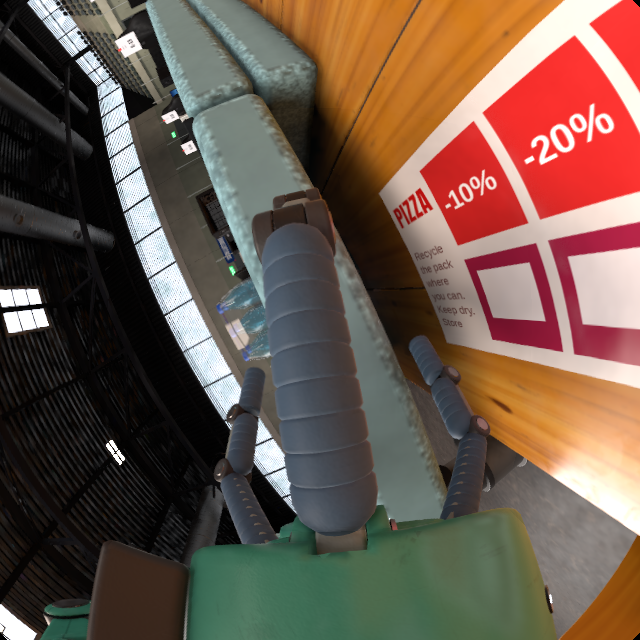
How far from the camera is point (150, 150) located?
10.899 m

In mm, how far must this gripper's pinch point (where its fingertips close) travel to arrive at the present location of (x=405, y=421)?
102

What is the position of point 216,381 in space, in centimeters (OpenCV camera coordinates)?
(-523.7, 311.2, 1273.3)

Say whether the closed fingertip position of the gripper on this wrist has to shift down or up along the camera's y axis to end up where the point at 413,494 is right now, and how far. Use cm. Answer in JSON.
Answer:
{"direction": "down", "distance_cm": 15.4}

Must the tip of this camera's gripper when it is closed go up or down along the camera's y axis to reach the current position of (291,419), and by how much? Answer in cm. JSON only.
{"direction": "down", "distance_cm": 1.7}

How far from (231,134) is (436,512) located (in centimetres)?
39.3

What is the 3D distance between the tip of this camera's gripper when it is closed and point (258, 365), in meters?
13.382

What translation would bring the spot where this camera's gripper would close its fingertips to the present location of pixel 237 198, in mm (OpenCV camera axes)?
(-69, -93, 12)

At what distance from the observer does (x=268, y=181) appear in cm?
19.0

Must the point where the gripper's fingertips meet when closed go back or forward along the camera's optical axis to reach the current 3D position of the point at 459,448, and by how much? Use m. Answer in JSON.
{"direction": "back", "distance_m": 0.061}

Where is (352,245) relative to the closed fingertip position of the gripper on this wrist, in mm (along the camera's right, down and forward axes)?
(51, -129, 278)

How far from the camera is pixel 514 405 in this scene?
0.675 feet

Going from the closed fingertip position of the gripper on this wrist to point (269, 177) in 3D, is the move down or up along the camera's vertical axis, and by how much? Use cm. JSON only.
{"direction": "up", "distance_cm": 11.2}

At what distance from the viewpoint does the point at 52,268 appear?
7518 mm

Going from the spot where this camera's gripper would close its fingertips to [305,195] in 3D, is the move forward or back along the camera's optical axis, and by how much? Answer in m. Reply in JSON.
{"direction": "back", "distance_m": 0.083}

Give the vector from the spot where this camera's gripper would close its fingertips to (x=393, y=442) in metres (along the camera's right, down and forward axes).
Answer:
(0.053, 0.097, 0.016)

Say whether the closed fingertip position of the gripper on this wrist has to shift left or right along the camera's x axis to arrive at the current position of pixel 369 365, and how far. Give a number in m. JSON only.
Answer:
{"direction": "right", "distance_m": 0.031}

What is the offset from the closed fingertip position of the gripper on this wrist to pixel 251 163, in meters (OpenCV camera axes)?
(-0.061, -0.126, 0.013)
